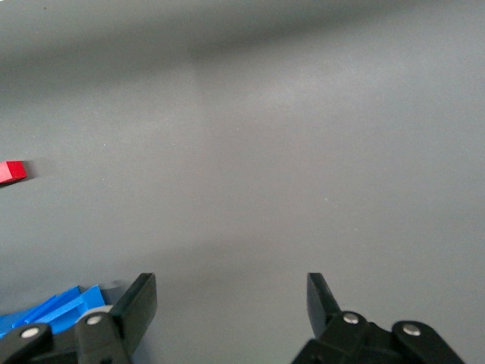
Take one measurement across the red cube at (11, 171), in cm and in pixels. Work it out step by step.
Physical span ≈ 4.3 cm
Edges: (9, 161), (14, 182)
Span in the image = √((14 − 9)² + (182 − 161)²) = 22 px
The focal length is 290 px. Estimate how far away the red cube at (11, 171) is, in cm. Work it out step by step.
Distance from the camera = focal length × physical span / span in the image = 290 × 4.3 / 22 = 56.7 cm
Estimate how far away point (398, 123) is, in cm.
55.6
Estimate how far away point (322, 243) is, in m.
0.594
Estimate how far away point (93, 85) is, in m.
0.571
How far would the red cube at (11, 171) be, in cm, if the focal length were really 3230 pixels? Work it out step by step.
Distance from the camera = focal length × physical span / span in the image = 3230 × 4.3 / 22 = 631.3 cm
